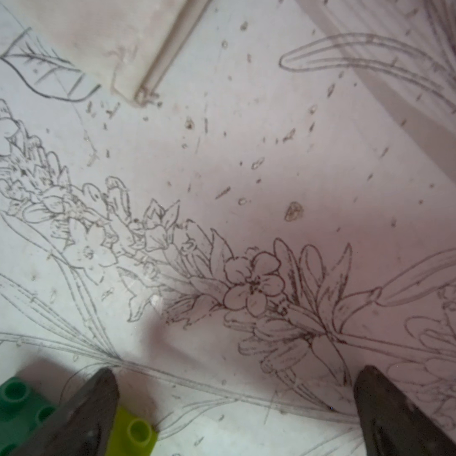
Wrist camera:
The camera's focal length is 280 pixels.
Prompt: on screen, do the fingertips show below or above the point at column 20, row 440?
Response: Above.

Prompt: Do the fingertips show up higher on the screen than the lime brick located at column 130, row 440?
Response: Yes.

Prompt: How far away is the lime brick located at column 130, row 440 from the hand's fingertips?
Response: About 0.048 m.

